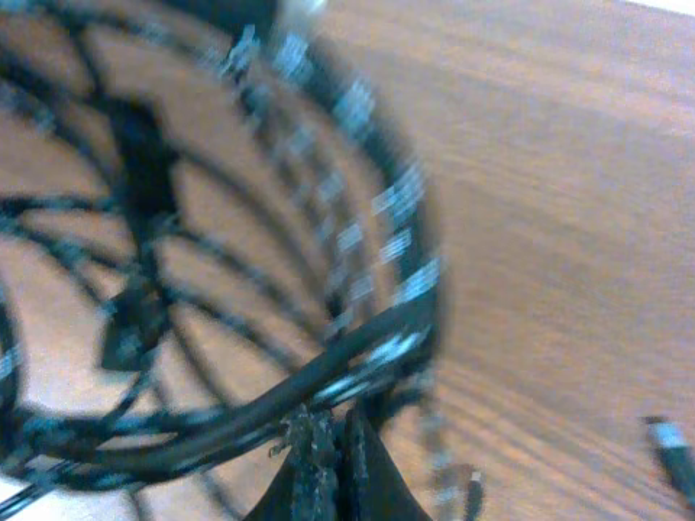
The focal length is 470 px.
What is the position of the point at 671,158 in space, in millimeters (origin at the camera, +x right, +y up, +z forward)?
(233, 73, 337)

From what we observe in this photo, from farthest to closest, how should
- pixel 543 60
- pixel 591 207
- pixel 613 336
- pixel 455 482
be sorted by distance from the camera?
pixel 543 60 > pixel 591 207 > pixel 613 336 > pixel 455 482

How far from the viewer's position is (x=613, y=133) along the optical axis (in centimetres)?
35.1

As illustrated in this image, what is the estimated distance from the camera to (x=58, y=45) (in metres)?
0.449

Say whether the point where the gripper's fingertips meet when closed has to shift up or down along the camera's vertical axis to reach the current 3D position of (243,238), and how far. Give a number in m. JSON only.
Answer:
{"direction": "up", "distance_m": 0.050}

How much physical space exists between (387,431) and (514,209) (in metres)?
0.173

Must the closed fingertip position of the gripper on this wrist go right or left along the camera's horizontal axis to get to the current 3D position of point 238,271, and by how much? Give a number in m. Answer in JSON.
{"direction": "left", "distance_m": 0.073}

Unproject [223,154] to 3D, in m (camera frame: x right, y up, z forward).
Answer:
(-0.097, 0.084, 0.369)

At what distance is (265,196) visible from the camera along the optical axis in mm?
347

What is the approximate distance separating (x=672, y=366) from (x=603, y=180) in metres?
0.134

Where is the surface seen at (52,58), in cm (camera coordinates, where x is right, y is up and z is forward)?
(-28.0, 19.2, 44.0)

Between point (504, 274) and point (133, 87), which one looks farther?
point (133, 87)

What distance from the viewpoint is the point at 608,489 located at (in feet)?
0.803

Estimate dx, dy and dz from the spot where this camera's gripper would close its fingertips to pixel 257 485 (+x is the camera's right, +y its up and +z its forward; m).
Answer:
(-0.049, -0.090, 0.163)

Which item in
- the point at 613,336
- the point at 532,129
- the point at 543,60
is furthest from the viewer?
the point at 543,60

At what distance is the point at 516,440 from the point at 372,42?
0.340 metres

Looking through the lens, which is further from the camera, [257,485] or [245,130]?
[245,130]

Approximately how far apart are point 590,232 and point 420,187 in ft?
0.386

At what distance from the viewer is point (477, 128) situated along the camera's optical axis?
363mm

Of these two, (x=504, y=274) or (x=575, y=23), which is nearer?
(x=504, y=274)

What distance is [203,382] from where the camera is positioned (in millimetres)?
287

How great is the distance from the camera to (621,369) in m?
0.272

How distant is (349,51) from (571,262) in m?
0.259

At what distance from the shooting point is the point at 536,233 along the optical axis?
317mm

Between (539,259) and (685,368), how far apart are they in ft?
0.330

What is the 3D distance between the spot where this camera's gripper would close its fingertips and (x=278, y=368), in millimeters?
199

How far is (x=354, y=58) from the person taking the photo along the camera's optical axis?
408 millimetres
